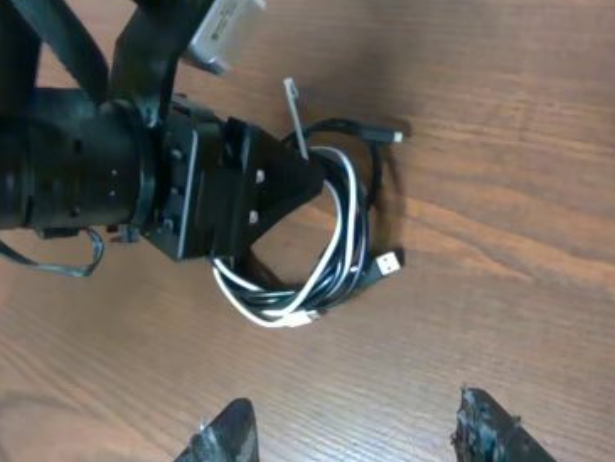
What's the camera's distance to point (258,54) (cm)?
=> 44.3 cm
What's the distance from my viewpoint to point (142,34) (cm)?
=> 25.5 cm
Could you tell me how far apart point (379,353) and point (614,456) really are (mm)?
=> 136 mm
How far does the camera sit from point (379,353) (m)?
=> 0.330 m
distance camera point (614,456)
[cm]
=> 26.0 cm
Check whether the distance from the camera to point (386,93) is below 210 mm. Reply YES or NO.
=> NO
